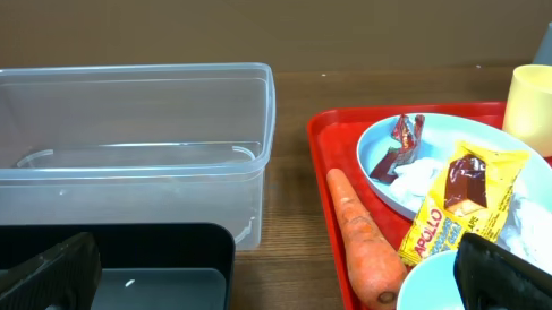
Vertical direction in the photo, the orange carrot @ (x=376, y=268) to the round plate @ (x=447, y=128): up.
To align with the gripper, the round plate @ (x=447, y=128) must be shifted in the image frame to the left.
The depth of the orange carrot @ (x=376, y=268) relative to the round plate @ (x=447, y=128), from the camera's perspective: closer.
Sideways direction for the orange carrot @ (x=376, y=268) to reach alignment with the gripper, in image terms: left.
